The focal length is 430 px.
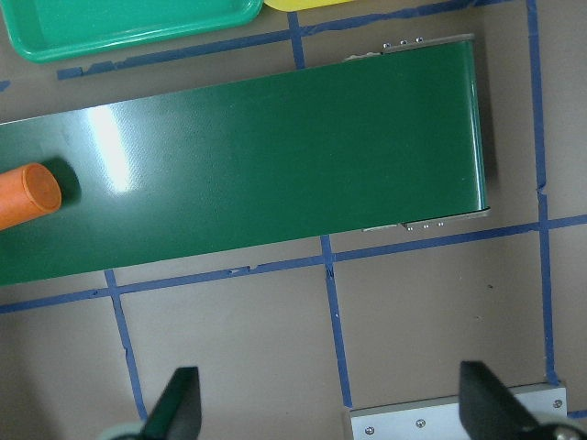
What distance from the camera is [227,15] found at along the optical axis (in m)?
0.40

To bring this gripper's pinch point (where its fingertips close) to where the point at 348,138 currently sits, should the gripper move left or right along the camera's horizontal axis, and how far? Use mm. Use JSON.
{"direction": "right", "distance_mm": 35}

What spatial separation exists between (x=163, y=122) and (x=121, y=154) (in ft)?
0.16

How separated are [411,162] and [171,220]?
0.733 ft

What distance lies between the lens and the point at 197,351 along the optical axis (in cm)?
49.6

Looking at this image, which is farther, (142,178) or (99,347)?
(99,347)

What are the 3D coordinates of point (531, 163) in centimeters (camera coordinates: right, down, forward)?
(25.0, -6.0, 45.1)

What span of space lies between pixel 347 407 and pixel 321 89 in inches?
14.40

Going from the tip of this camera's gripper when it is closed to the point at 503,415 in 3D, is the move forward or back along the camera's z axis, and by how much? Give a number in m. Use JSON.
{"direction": "back", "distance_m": 0.046}

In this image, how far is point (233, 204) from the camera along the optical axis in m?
0.39

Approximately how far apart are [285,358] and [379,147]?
0.27 m

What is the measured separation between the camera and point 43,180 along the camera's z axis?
0.38m

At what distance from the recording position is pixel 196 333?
1.613 feet

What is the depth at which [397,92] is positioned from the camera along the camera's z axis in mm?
370

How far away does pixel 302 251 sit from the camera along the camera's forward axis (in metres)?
0.47

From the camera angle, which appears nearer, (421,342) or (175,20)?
(175,20)

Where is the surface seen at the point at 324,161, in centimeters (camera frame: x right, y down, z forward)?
(2.6, -5.2, 38.2)

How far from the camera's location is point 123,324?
49.1 cm

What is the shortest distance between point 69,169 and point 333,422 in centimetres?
40.3

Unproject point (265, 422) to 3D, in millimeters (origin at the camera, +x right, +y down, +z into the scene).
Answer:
(-36, 243, 513)

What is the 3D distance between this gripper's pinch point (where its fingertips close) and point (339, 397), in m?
0.38

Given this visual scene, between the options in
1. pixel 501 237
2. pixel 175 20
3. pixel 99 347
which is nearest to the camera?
pixel 175 20

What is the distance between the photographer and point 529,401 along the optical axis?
49.6cm

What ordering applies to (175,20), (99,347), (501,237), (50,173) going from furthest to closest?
(99,347)
(501,237)
(175,20)
(50,173)

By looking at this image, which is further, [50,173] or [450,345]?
[450,345]

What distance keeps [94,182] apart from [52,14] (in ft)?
0.61

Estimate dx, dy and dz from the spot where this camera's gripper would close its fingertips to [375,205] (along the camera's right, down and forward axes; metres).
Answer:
(0.061, -0.071, 0.228)
